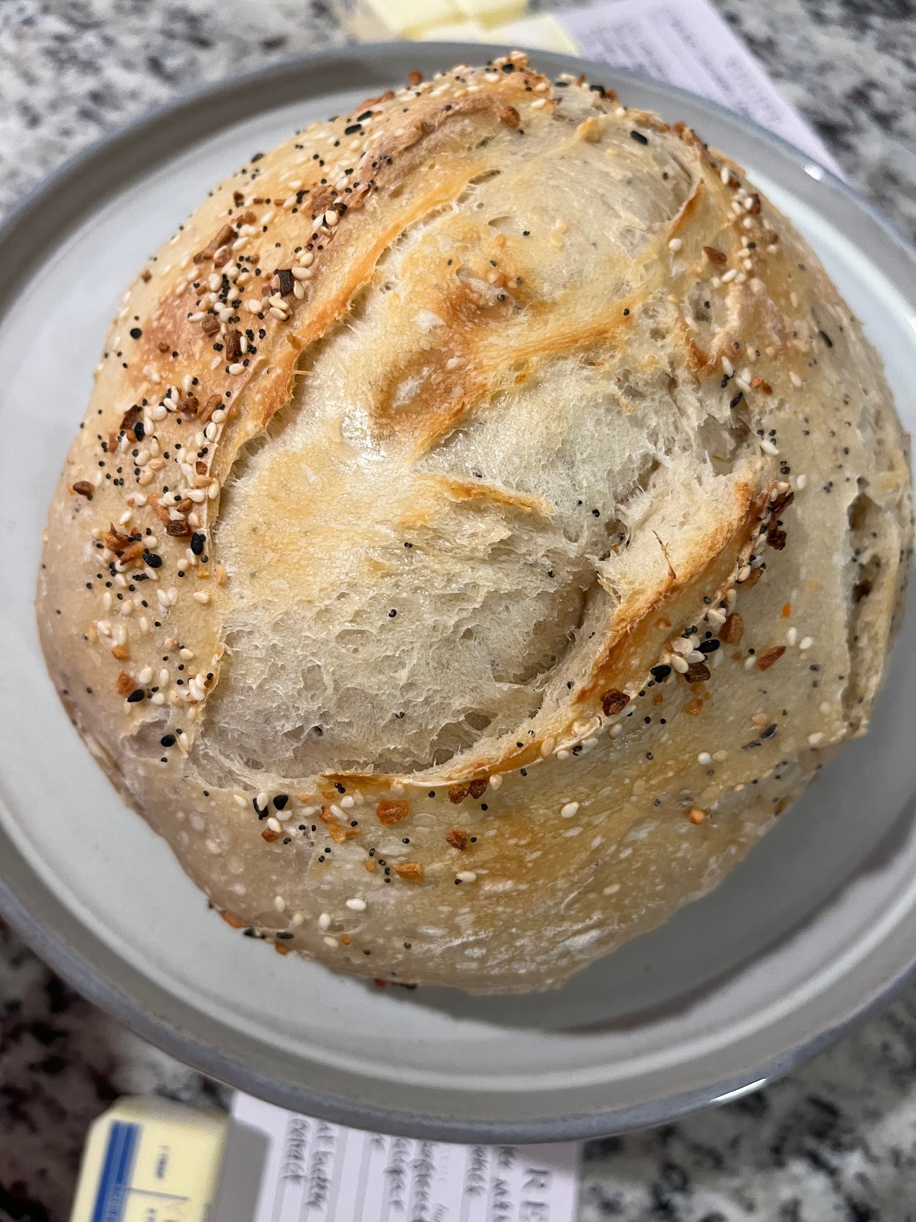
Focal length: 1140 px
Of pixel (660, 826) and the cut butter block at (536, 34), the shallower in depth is pixel (660, 826).
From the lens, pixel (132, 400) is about 11 inches away.
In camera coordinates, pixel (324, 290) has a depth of 10 inches.
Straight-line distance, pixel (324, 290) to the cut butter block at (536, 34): 8 inches.
